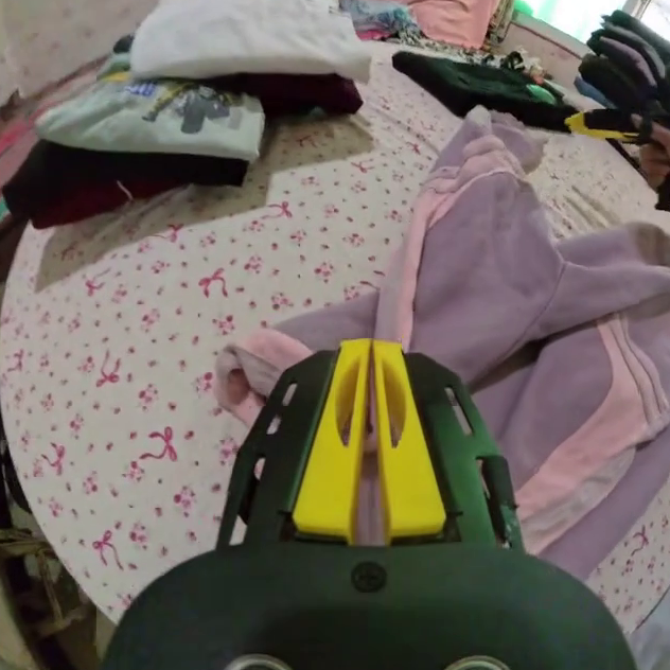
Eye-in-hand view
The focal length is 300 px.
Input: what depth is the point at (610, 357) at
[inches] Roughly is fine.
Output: 7 in
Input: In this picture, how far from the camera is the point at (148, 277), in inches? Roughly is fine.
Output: 10 in
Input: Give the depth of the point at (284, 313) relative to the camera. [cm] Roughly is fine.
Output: 23 cm
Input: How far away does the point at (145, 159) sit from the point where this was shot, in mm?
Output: 223 mm
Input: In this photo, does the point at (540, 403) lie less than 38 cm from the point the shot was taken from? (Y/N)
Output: Y
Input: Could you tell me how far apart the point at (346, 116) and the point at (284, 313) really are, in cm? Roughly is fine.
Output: 34 cm
